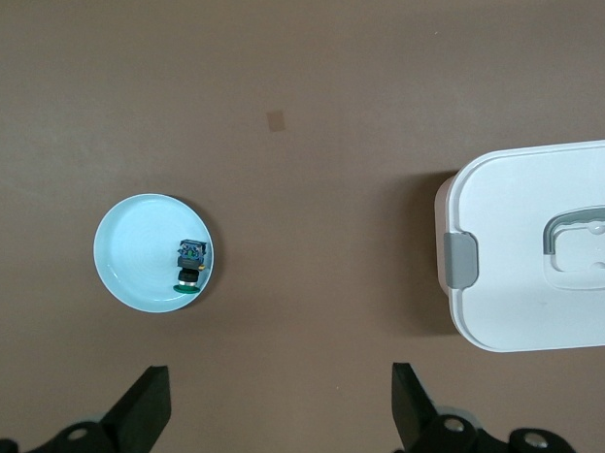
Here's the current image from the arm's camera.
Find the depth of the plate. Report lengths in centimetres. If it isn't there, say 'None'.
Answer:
About 59.5 cm.
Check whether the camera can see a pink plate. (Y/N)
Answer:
N.
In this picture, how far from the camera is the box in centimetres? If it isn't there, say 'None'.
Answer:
About 42.4 cm.
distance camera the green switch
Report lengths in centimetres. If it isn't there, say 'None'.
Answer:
None
